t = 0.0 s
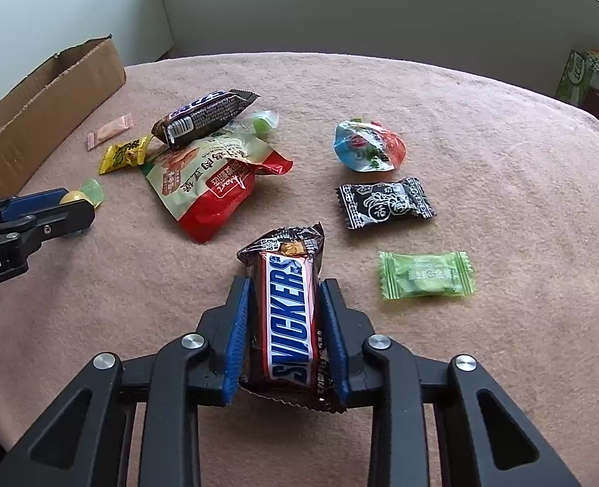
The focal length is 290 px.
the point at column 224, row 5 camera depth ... 52.2 centimetres
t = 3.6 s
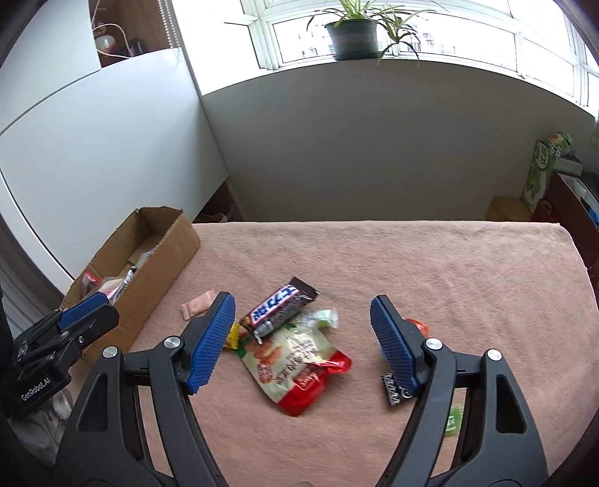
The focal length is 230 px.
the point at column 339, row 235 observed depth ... 27.9 centimetres
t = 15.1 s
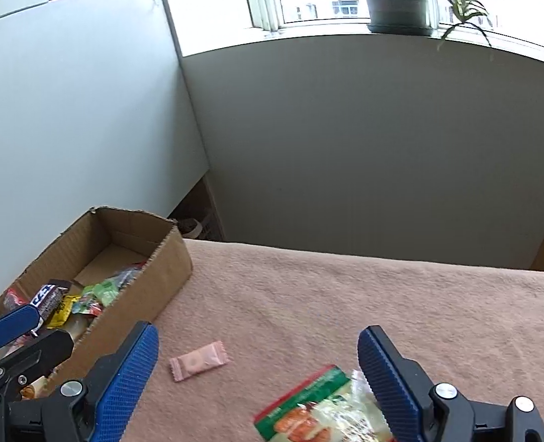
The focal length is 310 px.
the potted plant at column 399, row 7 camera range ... 44.6 centimetres
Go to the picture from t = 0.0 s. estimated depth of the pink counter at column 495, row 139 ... 17.7 centimetres
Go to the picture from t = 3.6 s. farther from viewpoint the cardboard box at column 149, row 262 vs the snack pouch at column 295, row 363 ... the cardboard box
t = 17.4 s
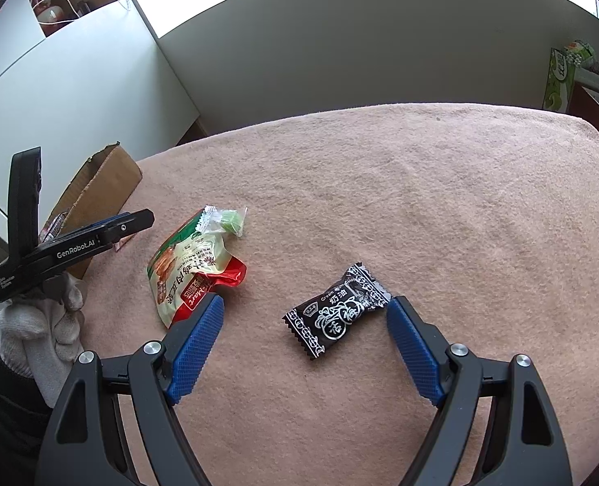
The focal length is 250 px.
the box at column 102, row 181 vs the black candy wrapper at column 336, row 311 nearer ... the black candy wrapper
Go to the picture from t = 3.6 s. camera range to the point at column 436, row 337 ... 16.4 centimetres
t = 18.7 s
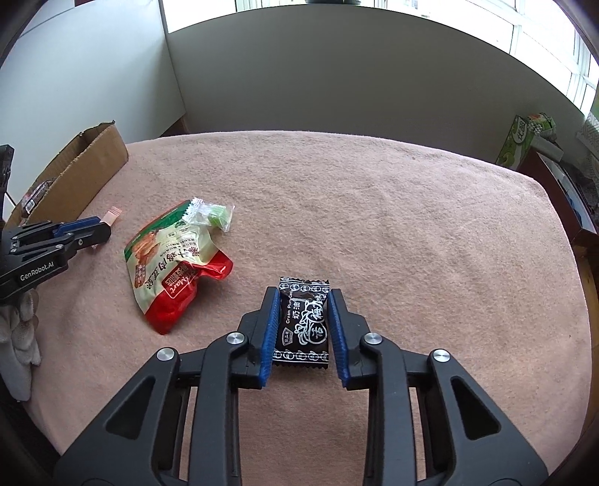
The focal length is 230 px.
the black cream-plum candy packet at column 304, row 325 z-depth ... 10.2 centimetres
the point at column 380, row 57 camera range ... 43.2 centimetres
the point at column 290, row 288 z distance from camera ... 11.8 centimetres
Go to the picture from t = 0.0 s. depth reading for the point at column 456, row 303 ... 12.0 centimetres
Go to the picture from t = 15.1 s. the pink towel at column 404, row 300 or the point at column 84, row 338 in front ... the point at column 84, row 338
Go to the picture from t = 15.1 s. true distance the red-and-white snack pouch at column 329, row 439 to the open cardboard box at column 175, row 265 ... 20.6 centimetres
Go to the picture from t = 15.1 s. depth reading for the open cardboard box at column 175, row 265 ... 28.3 centimetres
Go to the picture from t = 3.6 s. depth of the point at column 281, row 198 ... 81.8 centimetres
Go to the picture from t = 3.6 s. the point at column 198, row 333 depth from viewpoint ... 7.9 centimetres
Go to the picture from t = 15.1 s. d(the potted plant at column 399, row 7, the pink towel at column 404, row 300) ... 53.9 centimetres
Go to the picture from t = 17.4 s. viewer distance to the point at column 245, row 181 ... 20.3 centimetres
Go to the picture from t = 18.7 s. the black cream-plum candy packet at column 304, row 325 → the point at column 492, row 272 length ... 14.4 centimetres
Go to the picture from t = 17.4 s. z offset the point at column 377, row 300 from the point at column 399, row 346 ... 2.1 centimetres
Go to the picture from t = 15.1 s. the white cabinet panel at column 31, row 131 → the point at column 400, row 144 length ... 68.6 centimetres
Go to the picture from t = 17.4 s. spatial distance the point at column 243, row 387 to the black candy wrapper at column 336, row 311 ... 6.5 centimetres
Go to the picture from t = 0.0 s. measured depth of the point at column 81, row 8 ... 30.5 centimetres
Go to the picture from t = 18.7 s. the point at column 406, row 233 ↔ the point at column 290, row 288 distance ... 9.2 centimetres
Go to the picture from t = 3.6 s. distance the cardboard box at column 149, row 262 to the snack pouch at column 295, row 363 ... 20.5 centimetres
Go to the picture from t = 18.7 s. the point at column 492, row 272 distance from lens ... 12.6 centimetres
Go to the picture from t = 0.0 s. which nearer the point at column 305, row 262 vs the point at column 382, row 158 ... the point at column 305, row 262
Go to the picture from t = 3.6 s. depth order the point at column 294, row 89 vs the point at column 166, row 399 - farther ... the point at column 294, row 89
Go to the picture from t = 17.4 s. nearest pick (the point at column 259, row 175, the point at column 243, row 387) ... the point at column 243, row 387
